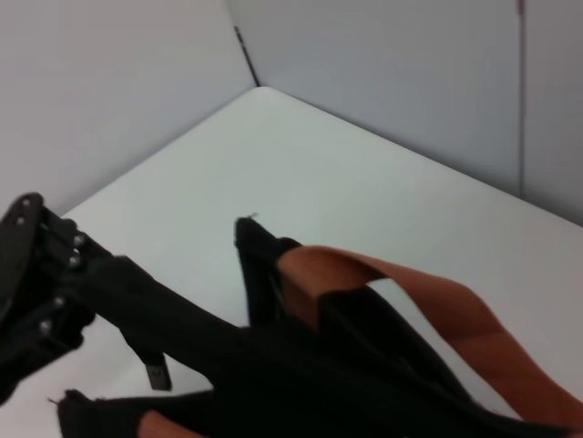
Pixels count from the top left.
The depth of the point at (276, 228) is 543 mm.
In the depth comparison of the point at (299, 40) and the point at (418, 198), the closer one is the point at (418, 198).
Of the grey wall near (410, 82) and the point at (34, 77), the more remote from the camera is the point at (34, 77).
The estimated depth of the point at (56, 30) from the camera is 597 mm.
